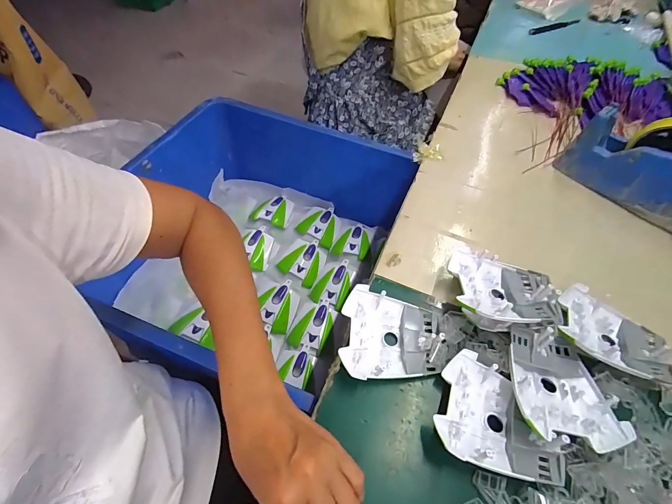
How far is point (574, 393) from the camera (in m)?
0.31
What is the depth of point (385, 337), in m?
0.35
